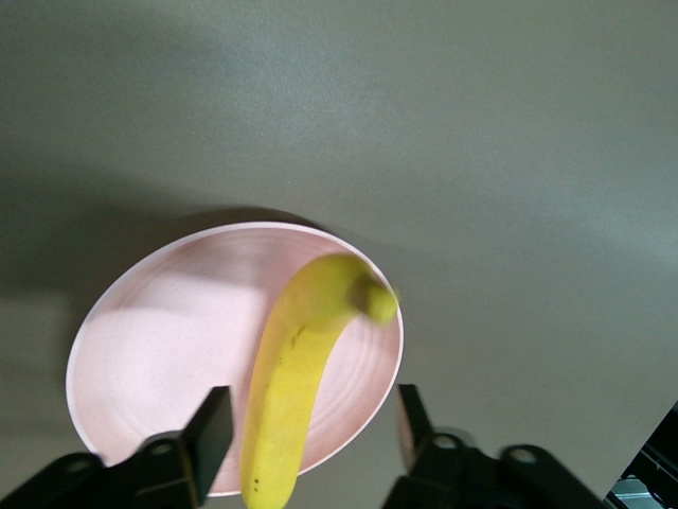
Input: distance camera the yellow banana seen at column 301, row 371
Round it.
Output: 23 centimetres
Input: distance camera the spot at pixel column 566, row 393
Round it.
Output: 41 centimetres
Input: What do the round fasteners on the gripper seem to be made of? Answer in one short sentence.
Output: They seem to be made of metal.
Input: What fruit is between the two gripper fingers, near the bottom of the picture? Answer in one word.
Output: Banana
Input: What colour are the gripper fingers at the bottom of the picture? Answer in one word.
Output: Black
